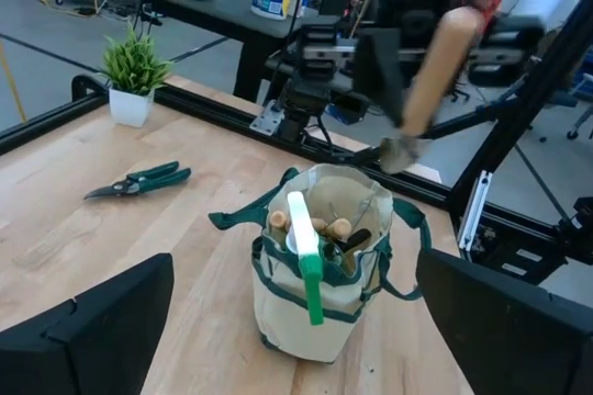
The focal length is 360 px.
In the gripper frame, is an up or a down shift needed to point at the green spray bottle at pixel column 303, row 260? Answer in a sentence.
For pointing at the green spray bottle at pixel column 303, row 260, the required vertical shift in the tool frame is down.
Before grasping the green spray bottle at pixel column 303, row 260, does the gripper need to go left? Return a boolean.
false
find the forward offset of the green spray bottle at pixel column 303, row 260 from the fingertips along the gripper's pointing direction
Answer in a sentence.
The approach-axis offset between the TCP and the green spray bottle at pixel column 303, row 260 is 4.6 in.
